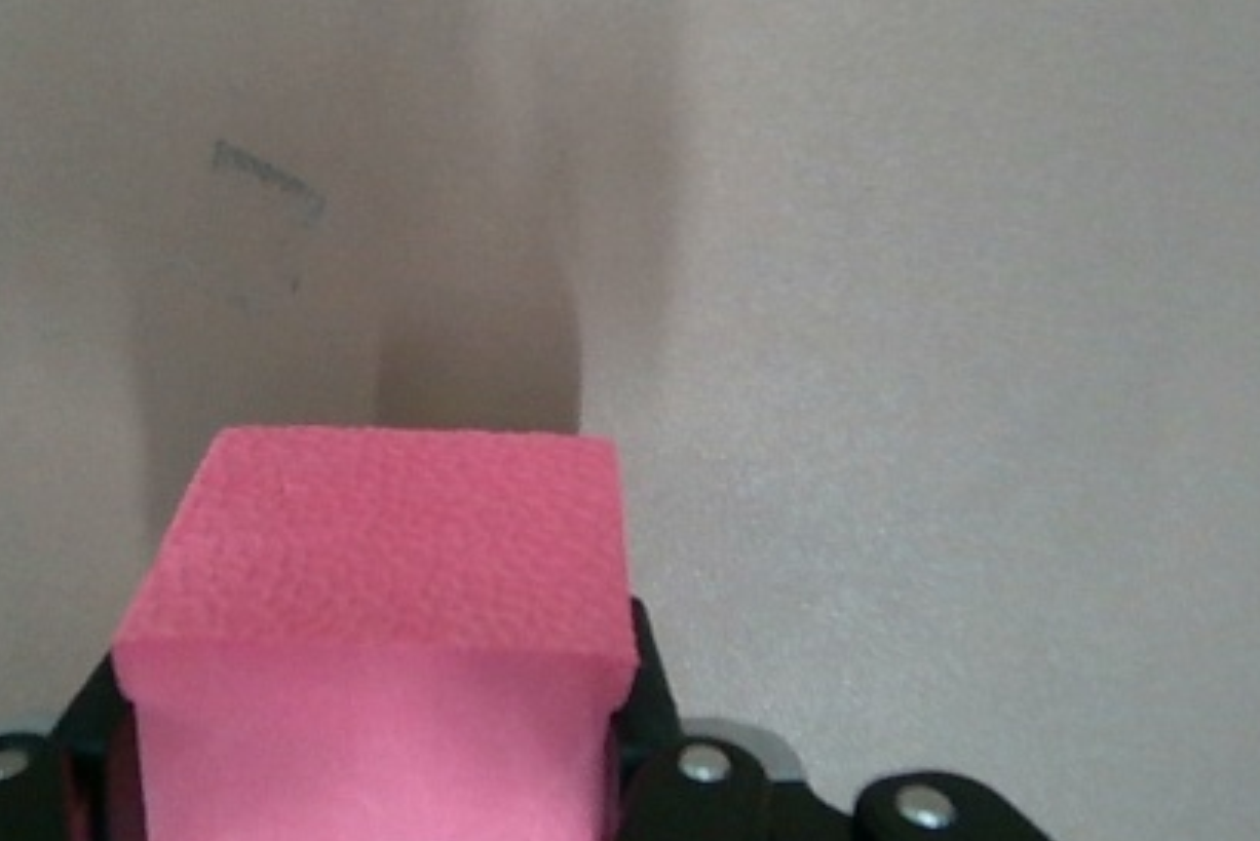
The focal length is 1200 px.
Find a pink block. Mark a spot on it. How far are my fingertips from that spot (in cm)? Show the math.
Where the fingertips would meet: pixel (390, 702), depth ≈ 16.4 cm
Pink block: pixel (377, 639), depth ≈ 12.5 cm
Forward = object depth - fingertip depth = 12.5 - 16.4 = -3.9 cm
Right of the fingertips ≈ 0.1 cm
Down from the fingertips ≈ -2.1 cm
Straight-line distance = √(forward² + right² + down²) = √((-3.9)² + 0.1² + (-2.1)²) = 4.4 cm
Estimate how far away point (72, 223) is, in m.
0.196
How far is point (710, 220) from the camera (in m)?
0.189
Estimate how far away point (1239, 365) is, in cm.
18.8
